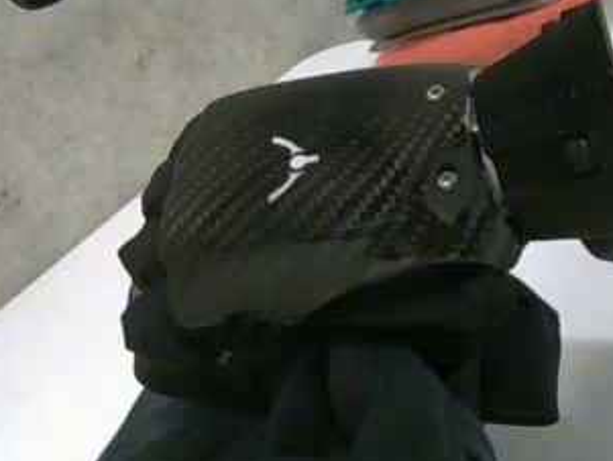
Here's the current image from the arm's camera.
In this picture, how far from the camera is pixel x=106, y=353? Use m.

around 0.527 meters

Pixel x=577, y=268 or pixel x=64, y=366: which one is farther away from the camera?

pixel x=64, y=366

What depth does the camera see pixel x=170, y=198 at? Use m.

around 0.216 meters

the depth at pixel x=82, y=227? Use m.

around 0.766 meters

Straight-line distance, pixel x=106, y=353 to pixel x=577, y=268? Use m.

around 0.303 meters

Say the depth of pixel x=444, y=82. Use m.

around 0.210 meters

